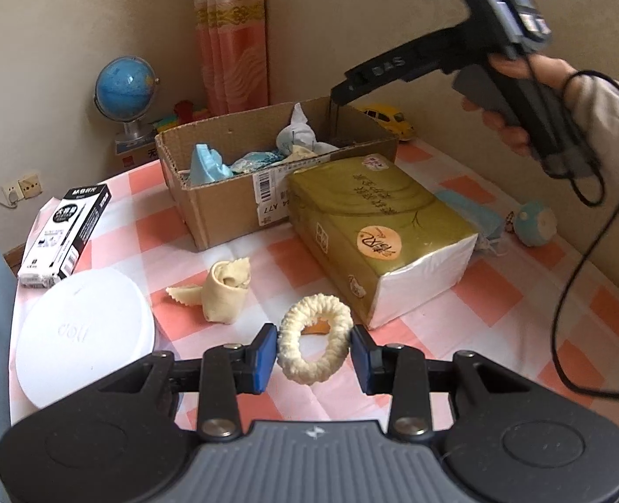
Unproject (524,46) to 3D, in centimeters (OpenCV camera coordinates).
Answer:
(13.6, -13.1, 14.3)

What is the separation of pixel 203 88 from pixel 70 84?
519 millimetres

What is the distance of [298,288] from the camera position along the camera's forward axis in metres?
0.258

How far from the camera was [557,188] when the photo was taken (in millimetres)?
300

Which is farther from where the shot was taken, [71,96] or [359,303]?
[71,96]

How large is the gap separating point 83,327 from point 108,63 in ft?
3.709

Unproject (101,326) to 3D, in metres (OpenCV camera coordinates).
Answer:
(-0.113, 0.040, 0.148)

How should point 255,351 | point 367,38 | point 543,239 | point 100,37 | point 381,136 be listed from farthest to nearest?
point 100,37, point 367,38, point 381,136, point 543,239, point 255,351

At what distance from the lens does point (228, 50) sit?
2.291 feet

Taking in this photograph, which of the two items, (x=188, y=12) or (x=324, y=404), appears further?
(x=188, y=12)

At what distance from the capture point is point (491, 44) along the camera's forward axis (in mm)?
149

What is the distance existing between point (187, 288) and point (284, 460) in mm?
213

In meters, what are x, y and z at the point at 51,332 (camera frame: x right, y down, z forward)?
(-0.150, 0.047, 0.141)

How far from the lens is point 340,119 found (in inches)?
15.70

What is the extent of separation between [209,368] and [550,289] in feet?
0.998

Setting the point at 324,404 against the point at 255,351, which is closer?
the point at 255,351

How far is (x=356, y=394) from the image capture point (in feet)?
0.635

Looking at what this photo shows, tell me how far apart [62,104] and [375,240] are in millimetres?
1206

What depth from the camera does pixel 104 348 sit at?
139mm

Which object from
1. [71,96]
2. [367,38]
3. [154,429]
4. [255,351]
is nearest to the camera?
[154,429]

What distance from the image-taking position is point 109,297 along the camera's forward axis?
0.162 metres

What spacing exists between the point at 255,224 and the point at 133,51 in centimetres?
104.5

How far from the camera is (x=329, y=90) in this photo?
627mm
